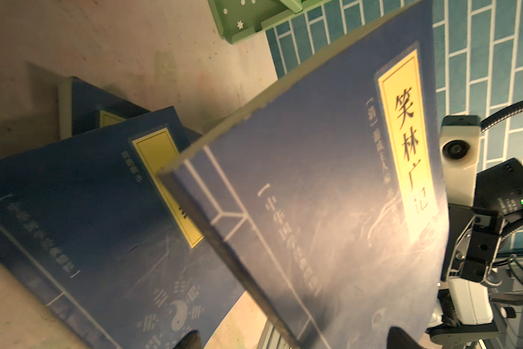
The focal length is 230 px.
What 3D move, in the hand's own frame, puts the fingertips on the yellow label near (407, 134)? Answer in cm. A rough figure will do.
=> 6 cm to the right; 6 cm up; 6 cm forward
